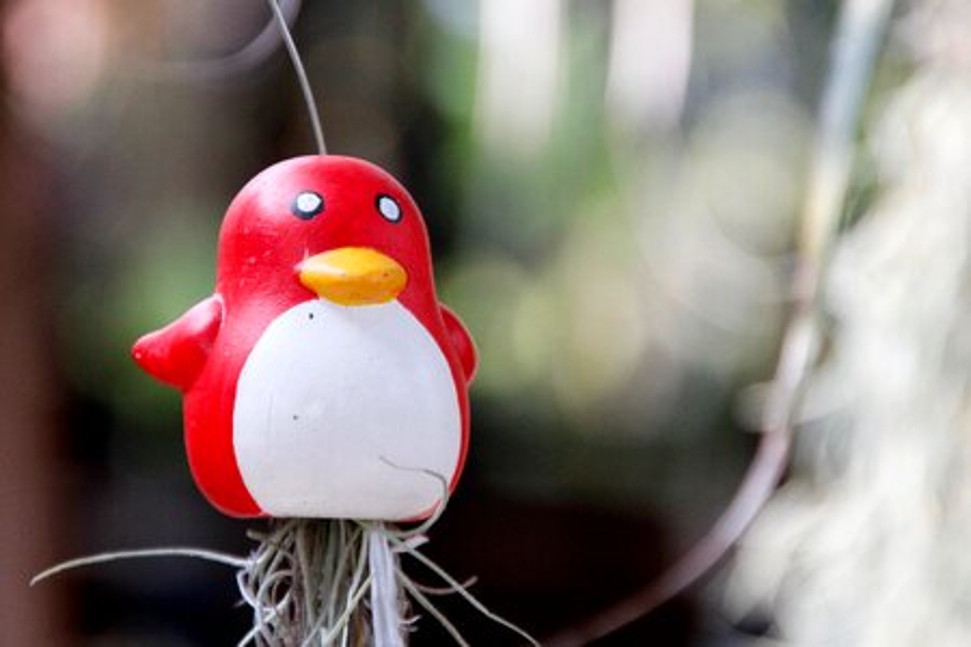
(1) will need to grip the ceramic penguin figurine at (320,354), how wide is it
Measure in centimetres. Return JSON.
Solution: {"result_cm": 7.4}
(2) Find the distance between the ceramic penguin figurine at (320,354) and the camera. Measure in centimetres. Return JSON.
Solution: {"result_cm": 49.6}
